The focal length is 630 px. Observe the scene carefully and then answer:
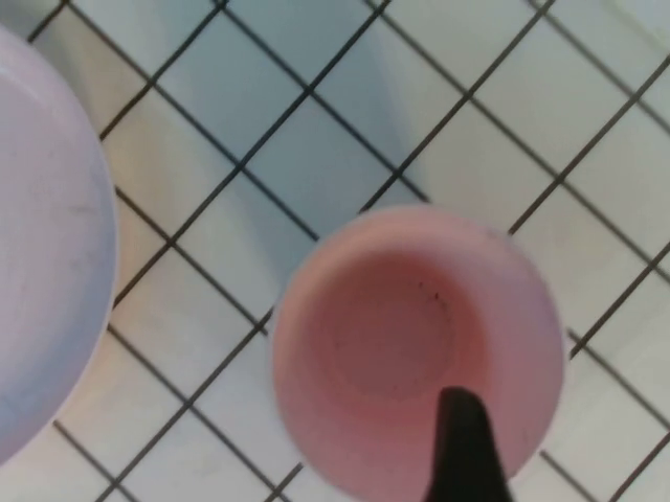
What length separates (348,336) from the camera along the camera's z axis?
0.269 m

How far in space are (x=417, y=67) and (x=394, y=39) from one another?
0.016 meters

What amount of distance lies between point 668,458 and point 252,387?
0.610 ft

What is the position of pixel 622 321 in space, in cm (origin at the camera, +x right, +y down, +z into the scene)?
(13.0, 2.8, 28.2)

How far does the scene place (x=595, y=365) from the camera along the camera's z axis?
0.924 ft

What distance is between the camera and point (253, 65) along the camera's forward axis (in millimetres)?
286

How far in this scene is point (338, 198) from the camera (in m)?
0.283

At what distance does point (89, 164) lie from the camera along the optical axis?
0.278 metres

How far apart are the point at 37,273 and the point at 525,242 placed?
0.215 meters

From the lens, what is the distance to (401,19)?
0.931 ft

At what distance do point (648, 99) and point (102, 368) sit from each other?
26.5cm

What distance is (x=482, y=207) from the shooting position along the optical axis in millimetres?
281

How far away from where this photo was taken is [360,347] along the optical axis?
0.881 feet

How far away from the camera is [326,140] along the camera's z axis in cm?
28.4

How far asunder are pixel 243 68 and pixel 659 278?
207mm

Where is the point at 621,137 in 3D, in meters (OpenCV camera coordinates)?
(0.130, -0.053, 0.281)

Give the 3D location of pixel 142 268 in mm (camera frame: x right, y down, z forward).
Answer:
(-81, 4, 280)

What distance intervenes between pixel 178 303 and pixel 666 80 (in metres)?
0.232
